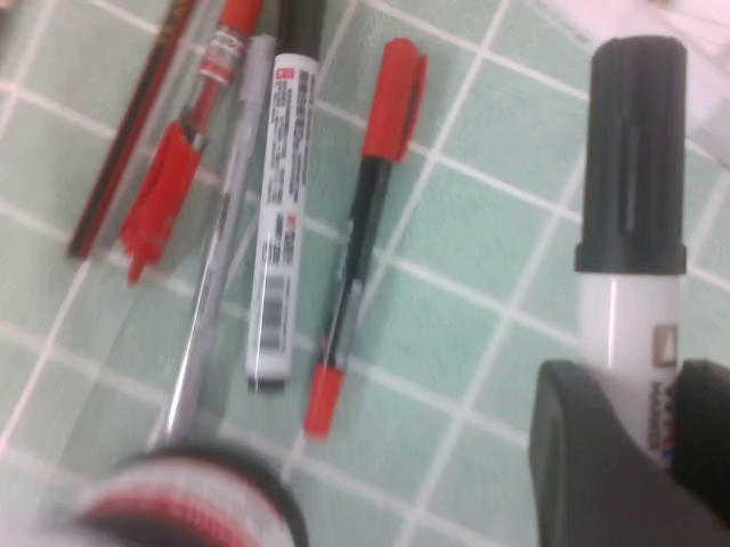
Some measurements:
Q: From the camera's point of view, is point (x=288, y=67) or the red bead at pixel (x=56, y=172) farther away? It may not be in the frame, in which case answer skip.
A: skip
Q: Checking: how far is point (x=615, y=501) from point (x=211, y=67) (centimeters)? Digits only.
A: 21.1
